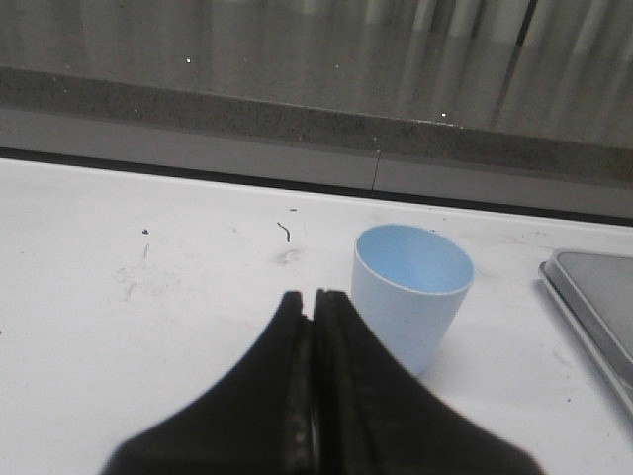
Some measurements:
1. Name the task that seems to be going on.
Possibly reaching for a cup
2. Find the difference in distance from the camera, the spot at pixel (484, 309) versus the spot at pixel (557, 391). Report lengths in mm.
Depth-wise, the spot at pixel (484, 309) exceeds the spot at pixel (557, 391) by 69 millimetres.
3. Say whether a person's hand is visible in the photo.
No, none is visible.
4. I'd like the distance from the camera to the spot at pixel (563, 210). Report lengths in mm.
From where the picture was taken, the spot at pixel (563, 210) is about 571 millimetres away.
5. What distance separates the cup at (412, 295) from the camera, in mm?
The depth of the cup at (412, 295) is 277 millimetres.
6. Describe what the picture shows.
A pale blue cup stands on a white, marked surface beside a grey object at the right edge, with a blurry dark gripper in the foreground.
